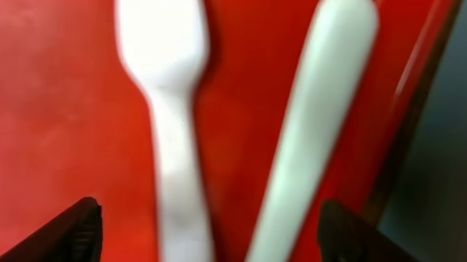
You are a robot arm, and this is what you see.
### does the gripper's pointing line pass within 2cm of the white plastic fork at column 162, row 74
no

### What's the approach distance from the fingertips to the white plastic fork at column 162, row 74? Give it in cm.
Approximately 3.2cm.

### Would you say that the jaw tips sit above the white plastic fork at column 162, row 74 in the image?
No.

